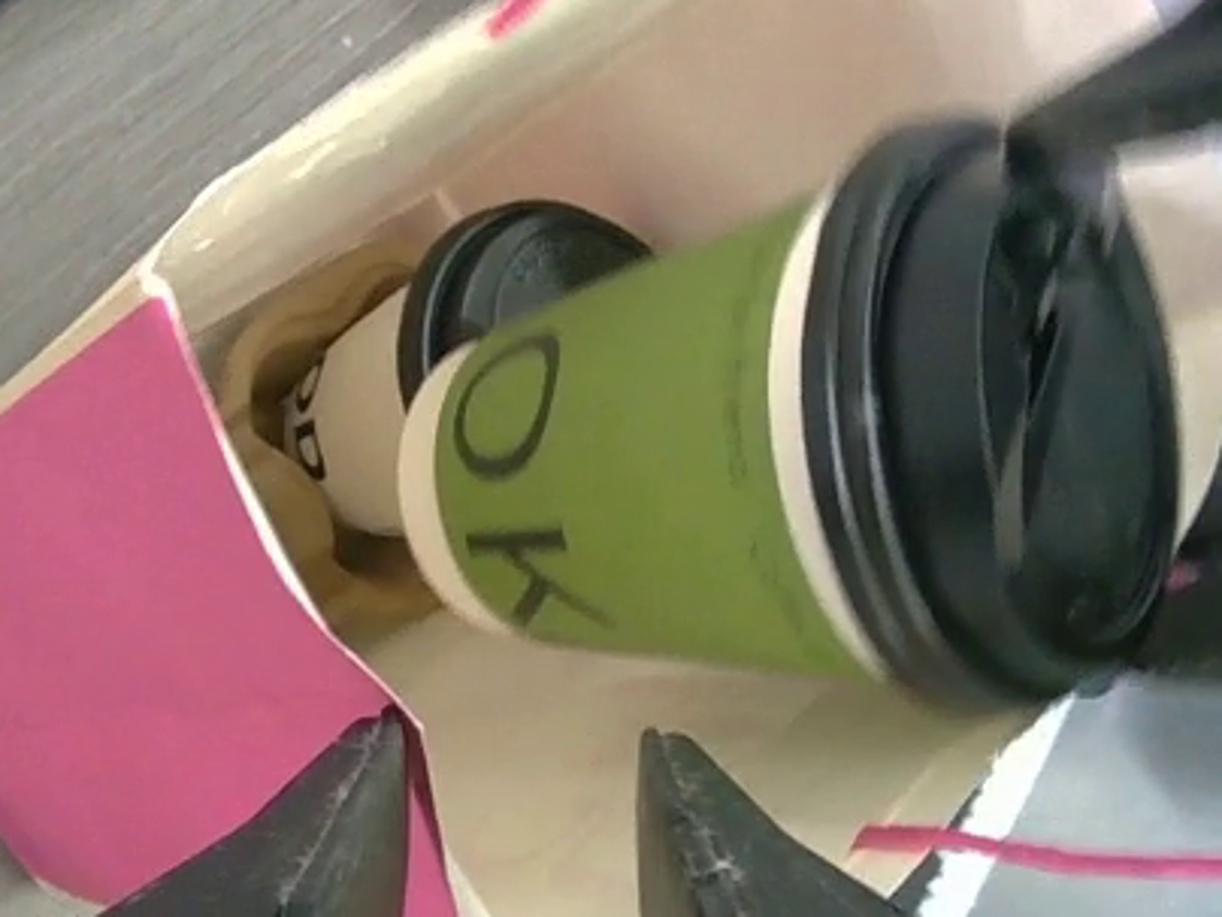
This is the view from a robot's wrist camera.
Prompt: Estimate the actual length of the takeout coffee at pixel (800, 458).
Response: 11.8 cm.

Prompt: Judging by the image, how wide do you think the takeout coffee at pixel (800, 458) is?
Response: 6.9 cm.

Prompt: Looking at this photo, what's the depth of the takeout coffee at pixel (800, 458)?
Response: 16.8 cm.

